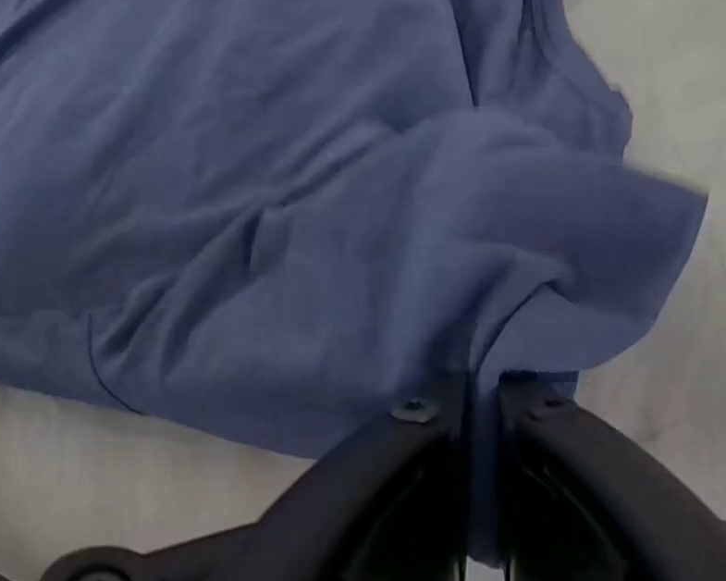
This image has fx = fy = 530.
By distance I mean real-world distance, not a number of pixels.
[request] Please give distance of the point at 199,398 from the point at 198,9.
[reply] They're about 22.2cm apart.
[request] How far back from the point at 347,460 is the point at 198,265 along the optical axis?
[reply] 11.6cm behind.
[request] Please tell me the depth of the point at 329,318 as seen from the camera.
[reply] That's 16.6cm.
